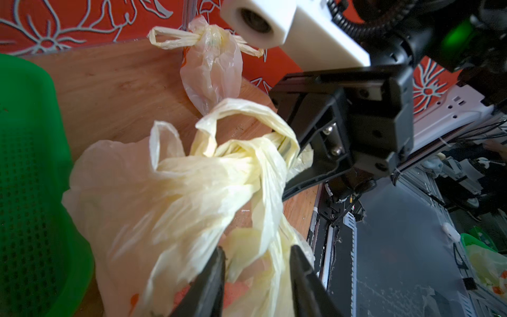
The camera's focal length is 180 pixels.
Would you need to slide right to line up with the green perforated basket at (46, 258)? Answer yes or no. no
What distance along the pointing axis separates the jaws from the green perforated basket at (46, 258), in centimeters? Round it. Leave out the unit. 8
